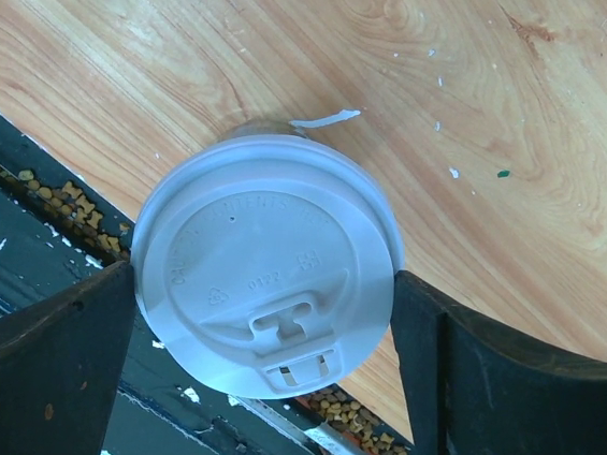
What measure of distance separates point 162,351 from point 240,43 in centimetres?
18.6

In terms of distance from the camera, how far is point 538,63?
0.709ft

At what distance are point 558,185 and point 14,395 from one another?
0.817 feet

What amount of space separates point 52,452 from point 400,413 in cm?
25.2

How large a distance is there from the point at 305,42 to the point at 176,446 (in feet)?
0.89

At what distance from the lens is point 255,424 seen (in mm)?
308

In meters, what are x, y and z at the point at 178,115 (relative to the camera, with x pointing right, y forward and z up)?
(-0.061, 0.221, 0.055)

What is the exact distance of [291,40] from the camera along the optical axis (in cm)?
20.8

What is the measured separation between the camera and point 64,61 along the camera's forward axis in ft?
0.68

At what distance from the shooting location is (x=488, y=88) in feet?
0.72

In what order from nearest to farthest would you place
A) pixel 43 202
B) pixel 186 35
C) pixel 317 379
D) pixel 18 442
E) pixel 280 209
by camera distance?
1. pixel 18 442
2. pixel 280 209
3. pixel 317 379
4. pixel 186 35
5. pixel 43 202

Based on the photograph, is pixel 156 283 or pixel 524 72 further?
pixel 524 72

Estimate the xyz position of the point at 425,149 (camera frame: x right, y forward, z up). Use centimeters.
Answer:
(6.1, 23.2, 3.9)

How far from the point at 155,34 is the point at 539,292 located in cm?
24.6

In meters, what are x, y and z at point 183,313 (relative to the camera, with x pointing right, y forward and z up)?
(-0.038, 0.143, -0.027)

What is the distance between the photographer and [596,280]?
267mm

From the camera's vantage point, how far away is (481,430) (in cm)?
8.2

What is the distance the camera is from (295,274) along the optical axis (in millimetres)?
139

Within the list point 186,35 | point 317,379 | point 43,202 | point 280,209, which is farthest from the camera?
point 43,202

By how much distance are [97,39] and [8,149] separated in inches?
3.61

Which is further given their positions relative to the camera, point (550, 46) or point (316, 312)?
point (550, 46)

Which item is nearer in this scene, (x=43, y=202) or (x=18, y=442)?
(x=18, y=442)

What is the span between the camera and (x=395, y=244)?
143 mm
